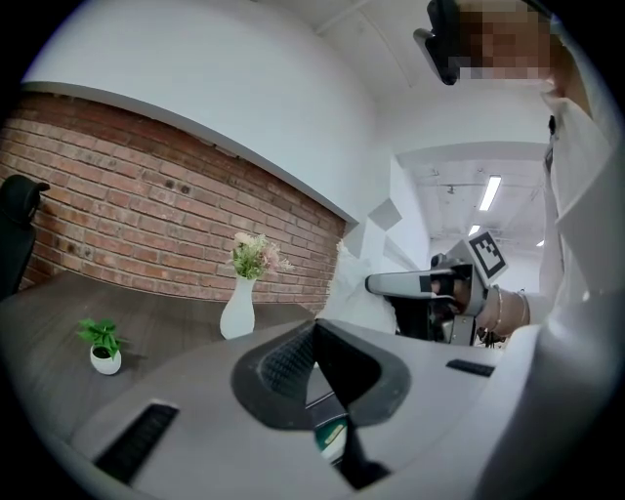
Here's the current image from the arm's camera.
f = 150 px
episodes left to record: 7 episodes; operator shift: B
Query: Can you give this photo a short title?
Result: Fisheye view of an office desk
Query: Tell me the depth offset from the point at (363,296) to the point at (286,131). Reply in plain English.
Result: by 0.431 metres
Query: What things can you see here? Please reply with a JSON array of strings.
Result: ["brick wall", "desk", "white vase with flowers", "small potted plant", "black chair", "gripper", "black and white square marker", "ceiling lights"]
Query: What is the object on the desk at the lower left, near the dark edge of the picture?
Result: It is a small green plant in a round white pot.
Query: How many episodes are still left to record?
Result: There are 7 episodes left to record.
